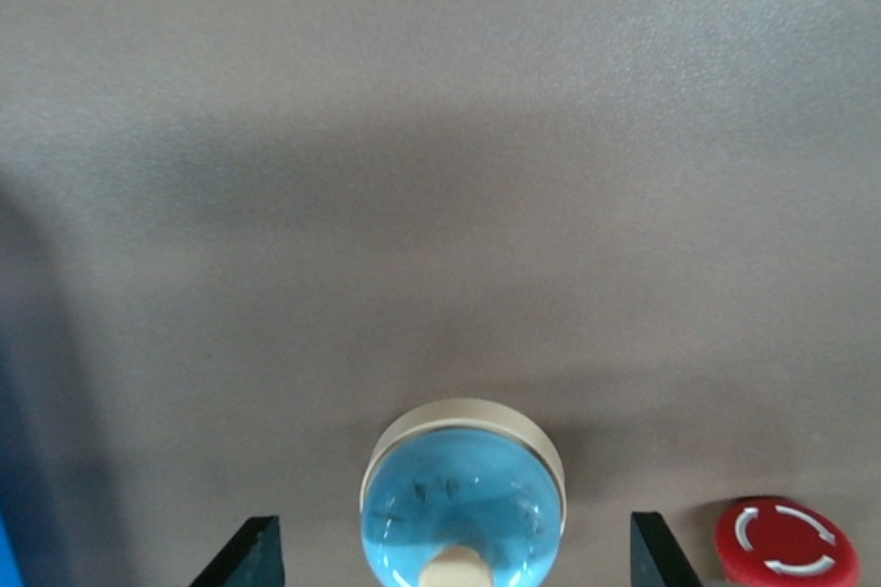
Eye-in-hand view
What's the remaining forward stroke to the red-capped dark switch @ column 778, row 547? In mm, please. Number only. 7
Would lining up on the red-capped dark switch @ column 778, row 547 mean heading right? Yes.
